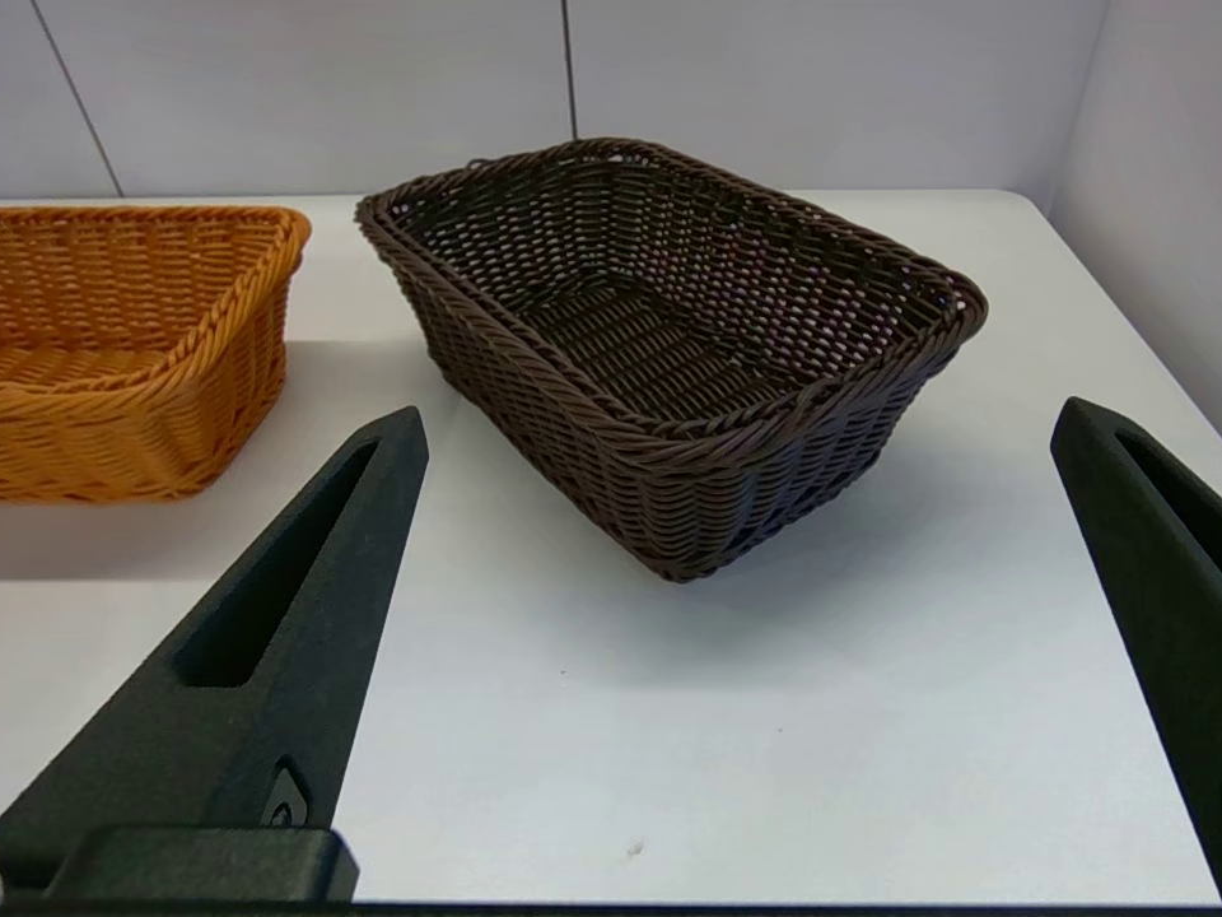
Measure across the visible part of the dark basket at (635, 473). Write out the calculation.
Physical size ~ 19.6 cm
Opposite edges: (518, 451), (746, 179)
Size in pixels = sqrt((746 - 518)**2 + (451 - 179)**2) = 355 px
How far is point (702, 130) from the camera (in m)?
0.67
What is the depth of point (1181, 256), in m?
0.51
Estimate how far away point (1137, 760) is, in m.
0.29
